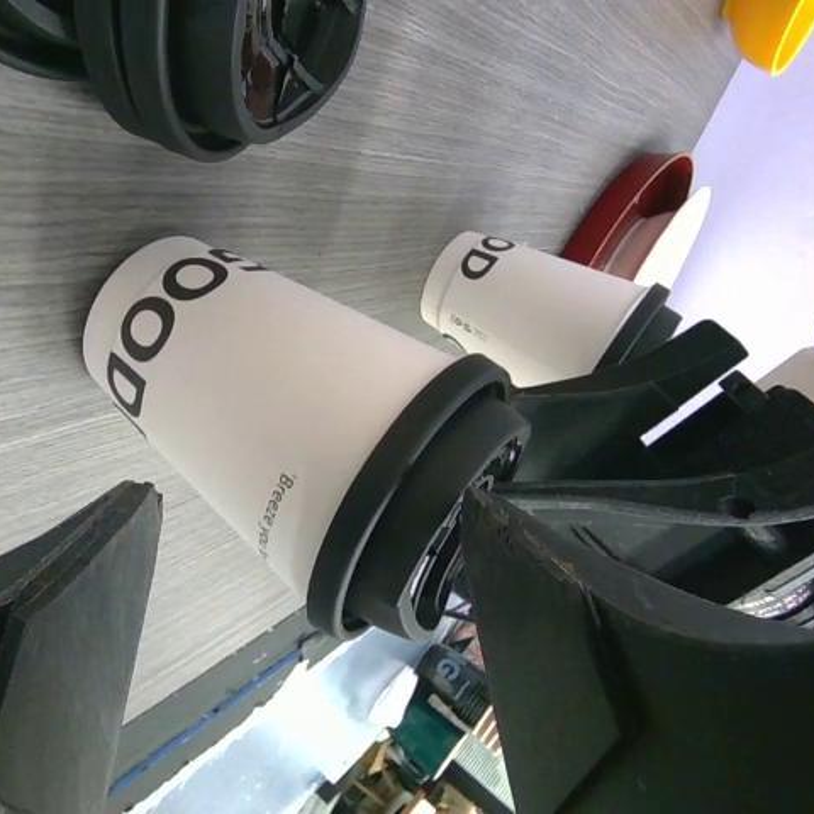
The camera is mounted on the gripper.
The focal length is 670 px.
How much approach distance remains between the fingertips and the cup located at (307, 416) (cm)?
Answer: ~1.9 cm
